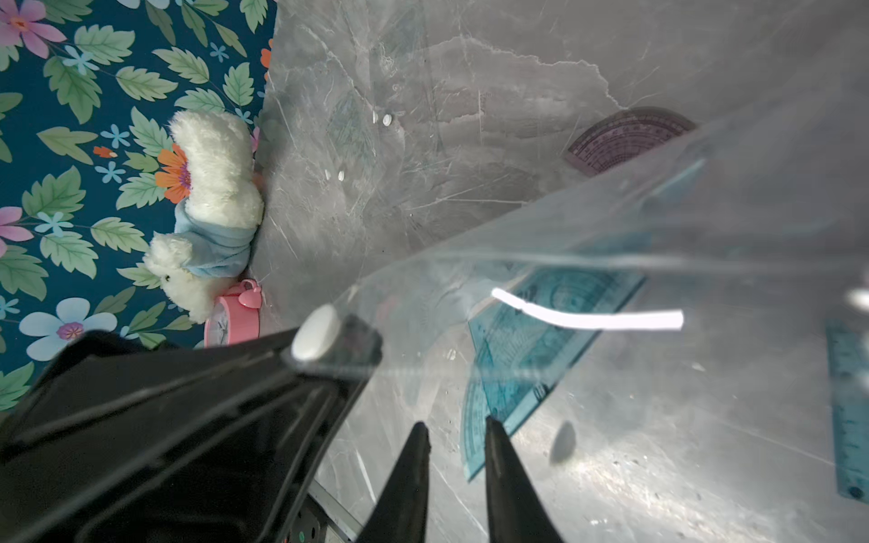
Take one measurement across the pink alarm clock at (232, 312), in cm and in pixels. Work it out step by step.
True size ≈ 7.6 cm
Opposite edges: (212, 312), (259, 312)
Size in pixels = 259 - 212 = 47 px
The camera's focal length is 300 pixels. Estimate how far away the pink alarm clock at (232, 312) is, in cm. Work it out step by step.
Distance from the camera = focal length * true size / size in pixels = 300 * 7.6 / 47 = 48.5 cm
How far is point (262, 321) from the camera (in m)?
0.486
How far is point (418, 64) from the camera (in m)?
0.330
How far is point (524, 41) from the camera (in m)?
0.259
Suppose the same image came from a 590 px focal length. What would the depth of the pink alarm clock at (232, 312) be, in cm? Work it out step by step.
Distance from the camera = focal length * true size / size in pixels = 590 * 7.6 / 47 = 95.4 cm
